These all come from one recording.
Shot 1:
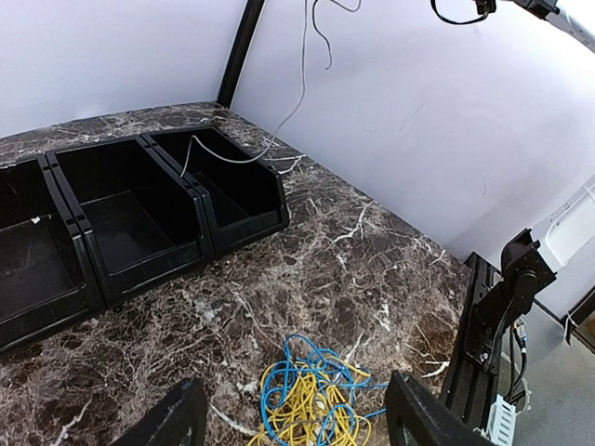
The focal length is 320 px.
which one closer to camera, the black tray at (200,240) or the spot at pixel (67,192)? the spot at pixel (67,192)
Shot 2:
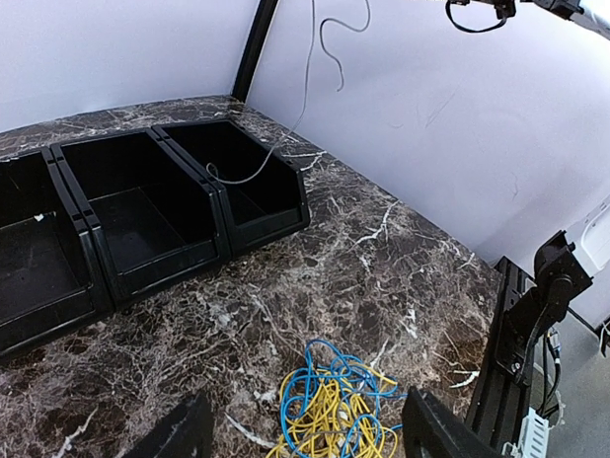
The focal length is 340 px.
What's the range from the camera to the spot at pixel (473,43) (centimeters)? 49.5 cm
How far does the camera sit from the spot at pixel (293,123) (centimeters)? 77.2 cm
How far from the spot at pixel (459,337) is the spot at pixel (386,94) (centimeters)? 47.4 cm
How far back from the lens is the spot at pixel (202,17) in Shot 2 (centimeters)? 58.8 cm
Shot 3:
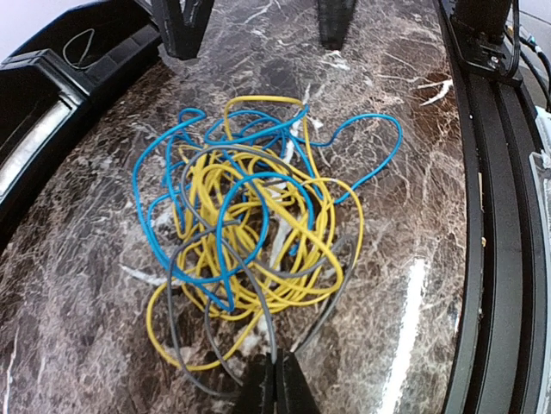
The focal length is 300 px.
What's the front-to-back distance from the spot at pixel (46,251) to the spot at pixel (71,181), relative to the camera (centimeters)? 3.1 cm
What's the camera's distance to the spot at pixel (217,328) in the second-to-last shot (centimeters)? 27.9 cm
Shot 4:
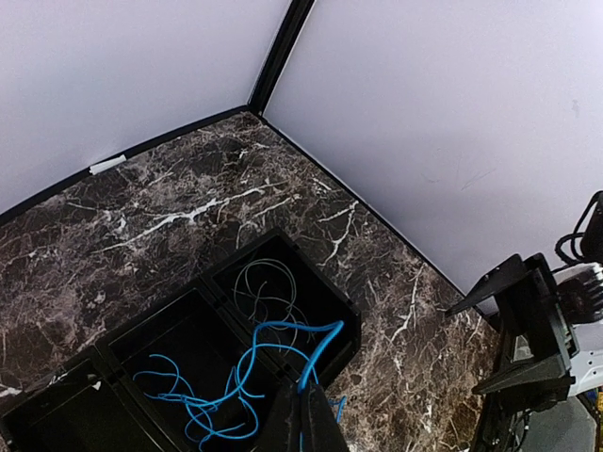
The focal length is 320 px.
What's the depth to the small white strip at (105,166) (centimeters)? 43.0 cm
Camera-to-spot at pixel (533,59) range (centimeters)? 36.2 cm
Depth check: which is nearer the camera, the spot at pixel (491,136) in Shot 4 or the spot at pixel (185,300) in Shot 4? the spot at pixel (185,300) in Shot 4
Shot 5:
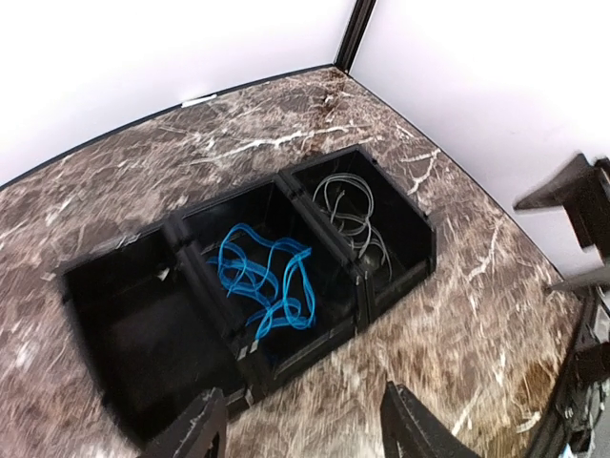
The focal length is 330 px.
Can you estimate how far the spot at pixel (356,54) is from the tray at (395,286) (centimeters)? 59.7 cm
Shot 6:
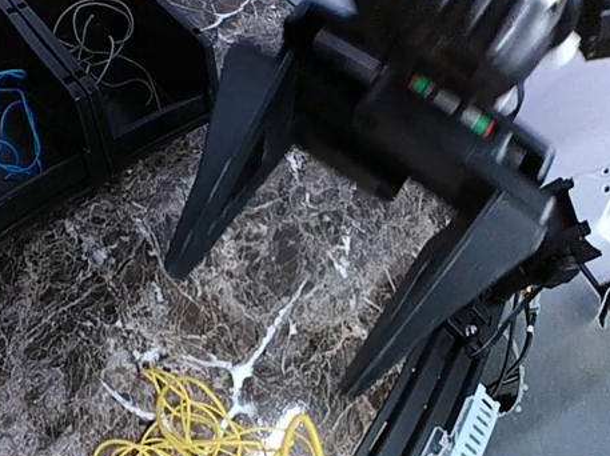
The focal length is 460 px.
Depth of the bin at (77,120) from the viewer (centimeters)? 27.3 cm
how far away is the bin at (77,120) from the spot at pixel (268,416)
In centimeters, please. 24.6 cm
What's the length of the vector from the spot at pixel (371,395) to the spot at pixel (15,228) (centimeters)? 29.9 cm
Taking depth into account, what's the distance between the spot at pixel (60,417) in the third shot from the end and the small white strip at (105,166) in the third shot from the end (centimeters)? 35.4 cm
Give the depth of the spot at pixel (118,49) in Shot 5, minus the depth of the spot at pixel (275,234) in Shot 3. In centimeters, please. 20.5 cm
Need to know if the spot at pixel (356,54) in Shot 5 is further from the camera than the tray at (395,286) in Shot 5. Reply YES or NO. YES
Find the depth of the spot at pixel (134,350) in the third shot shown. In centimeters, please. 12.7 cm
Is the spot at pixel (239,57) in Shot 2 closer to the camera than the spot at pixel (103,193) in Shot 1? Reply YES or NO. NO
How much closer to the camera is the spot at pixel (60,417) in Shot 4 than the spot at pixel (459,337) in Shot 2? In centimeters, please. 14.8 cm
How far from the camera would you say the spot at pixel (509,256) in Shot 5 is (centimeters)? 45.7 cm
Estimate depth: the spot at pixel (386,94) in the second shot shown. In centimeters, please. 62.5 cm
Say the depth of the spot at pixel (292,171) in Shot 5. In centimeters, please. 34.0 cm
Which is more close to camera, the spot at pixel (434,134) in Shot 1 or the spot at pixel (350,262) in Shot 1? the spot at pixel (350,262) in Shot 1
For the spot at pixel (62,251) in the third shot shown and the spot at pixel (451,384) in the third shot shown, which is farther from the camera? the spot at pixel (62,251) in the third shot shown
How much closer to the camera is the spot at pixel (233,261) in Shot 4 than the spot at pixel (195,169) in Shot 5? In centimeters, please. 8.4 cm
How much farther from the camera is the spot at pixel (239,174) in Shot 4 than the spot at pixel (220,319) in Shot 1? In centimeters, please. 23.2 cm
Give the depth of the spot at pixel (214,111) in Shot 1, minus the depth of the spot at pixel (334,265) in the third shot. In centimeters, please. 56.0 cm
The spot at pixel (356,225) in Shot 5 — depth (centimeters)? 40.8 cm
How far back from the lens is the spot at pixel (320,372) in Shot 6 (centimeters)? 34.8 cm
